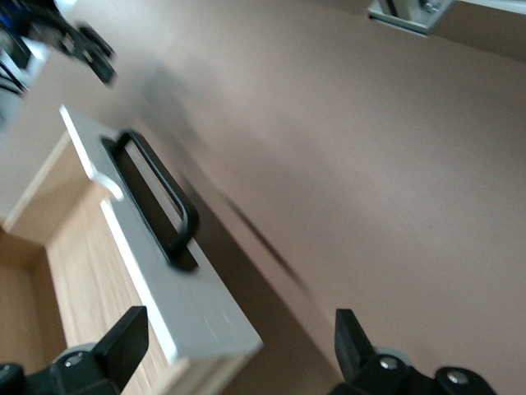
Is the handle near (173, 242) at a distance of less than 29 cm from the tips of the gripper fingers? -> yes
